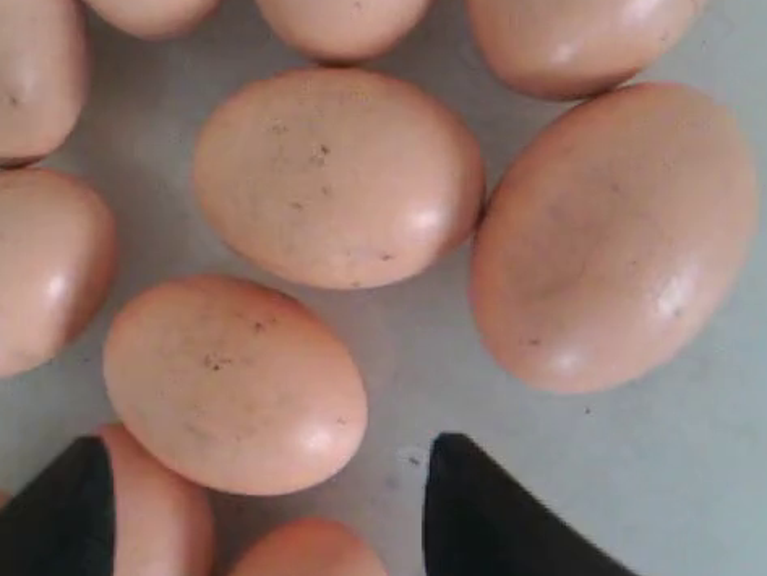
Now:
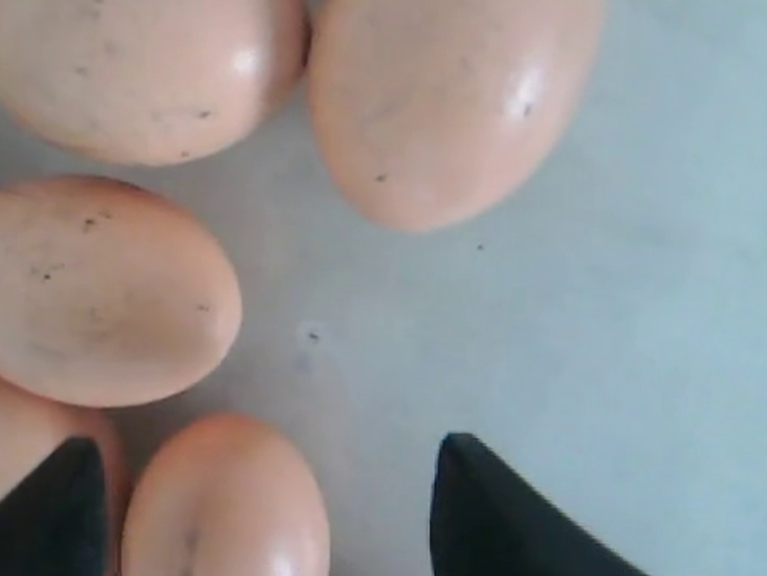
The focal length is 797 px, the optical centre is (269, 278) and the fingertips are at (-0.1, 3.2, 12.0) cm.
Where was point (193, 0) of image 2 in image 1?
[401, 167]
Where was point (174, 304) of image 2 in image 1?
[319, 413]
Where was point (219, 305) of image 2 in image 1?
[354, 421]
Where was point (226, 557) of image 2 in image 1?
out of view
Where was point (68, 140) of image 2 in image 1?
[261, 255]
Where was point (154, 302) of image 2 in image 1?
[304, 408]
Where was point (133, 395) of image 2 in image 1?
[258, 486]
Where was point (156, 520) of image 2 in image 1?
out of view
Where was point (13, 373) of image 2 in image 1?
[155, 445]
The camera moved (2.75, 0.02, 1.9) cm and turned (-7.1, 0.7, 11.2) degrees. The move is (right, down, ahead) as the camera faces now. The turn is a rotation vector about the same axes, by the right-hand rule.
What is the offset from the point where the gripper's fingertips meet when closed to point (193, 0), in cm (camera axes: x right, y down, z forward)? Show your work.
Same point in image 1: (401, 167)
Lens distortion: small
Without the rotation = (401, 167) rotated by (7.1, -0.7, -11.2) degrees = (360, 41)
Shift in x = 360 - 193 = 167 px
Pixels from centre = 360 - 269 = 91 px
Depth = (focal length × move right - pixels from centre × move ahead) / shift = (797 × 2.75 - 91 × 1.9) / 167 = (2191.75 - 172.9) / 167 = 2018.85 / 167 = 12.1 cm
Right of the camera = (x - centre x) × depth / focal length = (193 - 269) × 12.1 / 797 = -1.2 cm
Down from the camera = (y - centre y) × depth / focal length = (0 - 278) × 12.1 / 797 = -4.2 cm
Offset = (right, down, depth) - fingertips = (-1.2, -4.2, 12.1) - (-0.1, 3.2, 12.0) = (-1.1, -7.4, 0.1) cm
Between the fingers? no
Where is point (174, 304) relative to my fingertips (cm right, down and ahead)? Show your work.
Same point in image 1: (319, 413)
Lens distortion: small
Without the rotation = (319, 413) rotated by (7.1, -0.7, -11.2) degrees = (324, 302)
Shift in x = 324 - 174 = 150 px
Pixels from centre = 324 - 269 = 55 px
Depth = (focal length × move right - pixels from centre × move ahead) / shift = (797 × 2.75 - 55 × 1.9) / 150 = (2191.75 - 104.5) / 150 = 2087.25 / 150 = 13.9 cm
Right of the camera = (x - centre x) × depth / focal length = (174 - 269) × 13.9 / 797 = -1.7 cm
Down from the camera = (y - centre y) × depth / focal length = (304 - 278) × 13.9 / 797 = 0.5 cm
Offset = (right, down, depth) - fingertips = (-1.7, 0.5, 13.9) - (-0.1, 3.2, 12.0) = (-1.6, -2.7, 1.9) cm
Between the fingers? no
